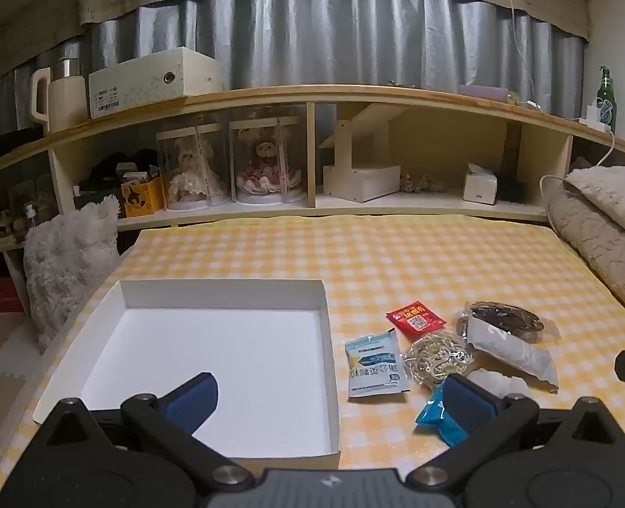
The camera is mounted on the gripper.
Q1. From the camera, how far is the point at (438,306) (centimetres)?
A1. 49.9 cm.

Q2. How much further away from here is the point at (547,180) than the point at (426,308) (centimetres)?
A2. 32.2 cm.

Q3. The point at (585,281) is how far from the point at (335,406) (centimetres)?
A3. 60.7 cm.

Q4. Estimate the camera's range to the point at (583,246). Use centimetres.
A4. 62.1 cm.

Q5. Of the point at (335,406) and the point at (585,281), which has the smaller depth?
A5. The point at (335,406).

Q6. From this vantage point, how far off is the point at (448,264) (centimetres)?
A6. 60.6 cm.

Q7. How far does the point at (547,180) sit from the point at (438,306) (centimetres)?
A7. 65.7 cm.

